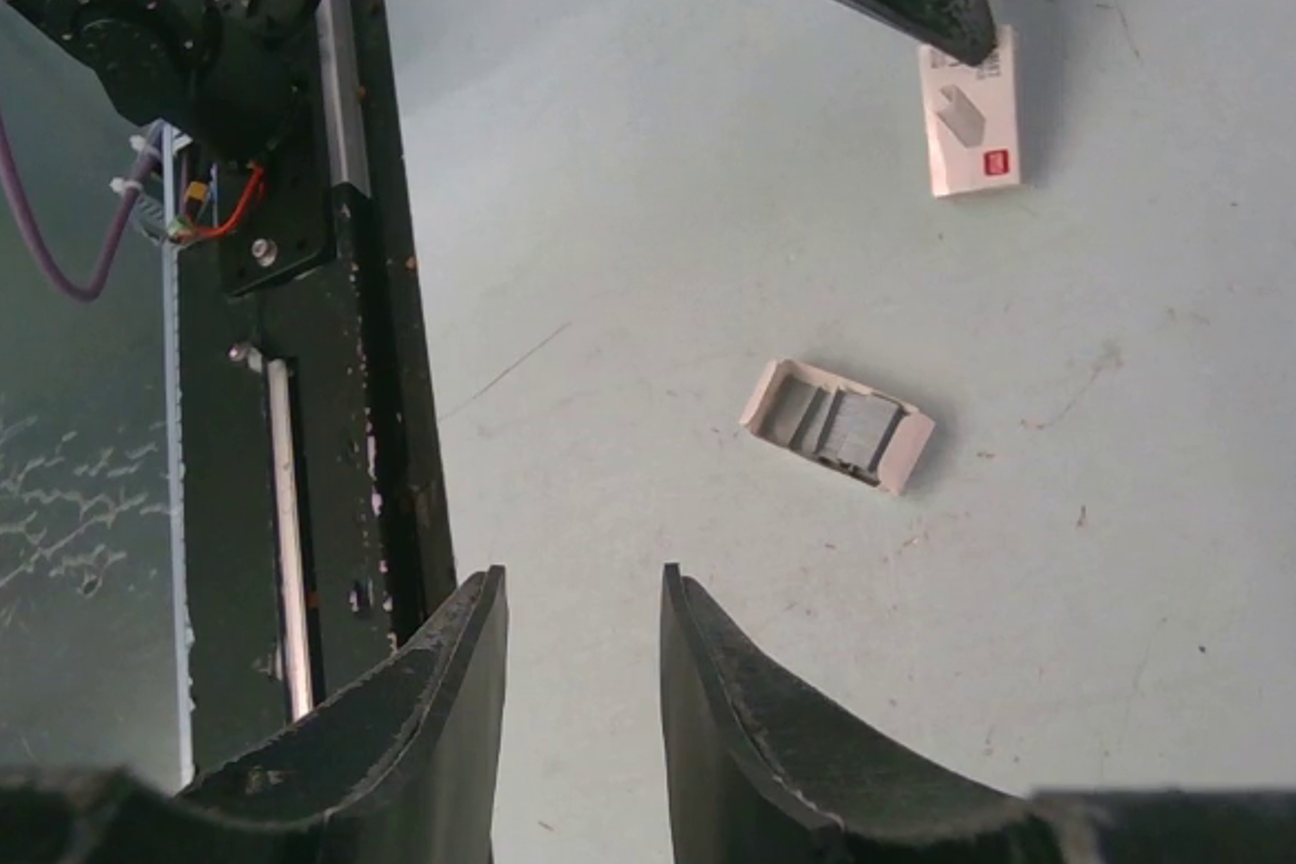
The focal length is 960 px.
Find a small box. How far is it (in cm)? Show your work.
Pixel: (971, 107)
Opposite edges: (926, 115), (1015, 108)
Apparent size = sqrt((1015 - 926)**2 + (115 - 108)**2) = 89 px
Physical size ~ 3.1 cm
Depth = focal length * physical size / apparent size = 960 * 3.1 / 89 = 33.4 cm
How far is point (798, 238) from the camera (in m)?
0.38
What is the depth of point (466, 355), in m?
0.44
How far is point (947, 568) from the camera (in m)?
0.33
